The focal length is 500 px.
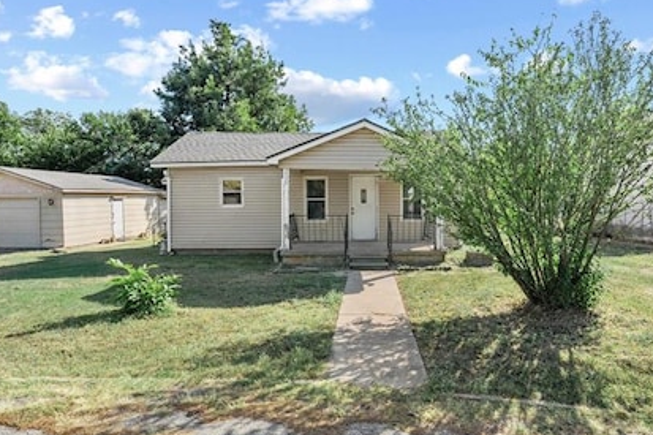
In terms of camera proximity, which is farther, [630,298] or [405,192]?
[405,192]

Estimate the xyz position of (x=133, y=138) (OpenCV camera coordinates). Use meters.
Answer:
(-11.22, -4.65, 29.99)

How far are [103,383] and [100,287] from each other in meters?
5.68

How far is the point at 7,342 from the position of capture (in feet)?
20.8

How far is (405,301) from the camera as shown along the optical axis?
8230 mm

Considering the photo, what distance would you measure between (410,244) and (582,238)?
7.68 meters

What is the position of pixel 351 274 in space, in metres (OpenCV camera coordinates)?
(0.59, 1.27, 11.13)

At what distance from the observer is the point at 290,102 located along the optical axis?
3678cm

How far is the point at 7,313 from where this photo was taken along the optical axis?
25.7 feet

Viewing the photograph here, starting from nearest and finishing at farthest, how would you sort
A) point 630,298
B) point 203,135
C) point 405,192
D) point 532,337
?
point 532,337 < point 630,298 < point 405,192 < point 203,135

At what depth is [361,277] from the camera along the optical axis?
420 inches

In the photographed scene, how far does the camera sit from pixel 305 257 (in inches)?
495

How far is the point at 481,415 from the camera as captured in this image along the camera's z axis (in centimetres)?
390

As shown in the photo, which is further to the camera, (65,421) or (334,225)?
(334,225)

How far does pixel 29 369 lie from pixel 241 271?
658cm

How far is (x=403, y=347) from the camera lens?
5.77m

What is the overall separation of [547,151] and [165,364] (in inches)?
194

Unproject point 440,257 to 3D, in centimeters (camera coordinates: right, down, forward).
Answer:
(282, 97, 1207)

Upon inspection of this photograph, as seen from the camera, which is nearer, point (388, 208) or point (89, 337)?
point (89, 337)

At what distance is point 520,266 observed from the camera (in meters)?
6.71

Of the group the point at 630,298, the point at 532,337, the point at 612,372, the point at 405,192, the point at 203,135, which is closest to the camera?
the point at 612,372

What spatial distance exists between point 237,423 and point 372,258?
872 cm

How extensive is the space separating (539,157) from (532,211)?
0.67 m
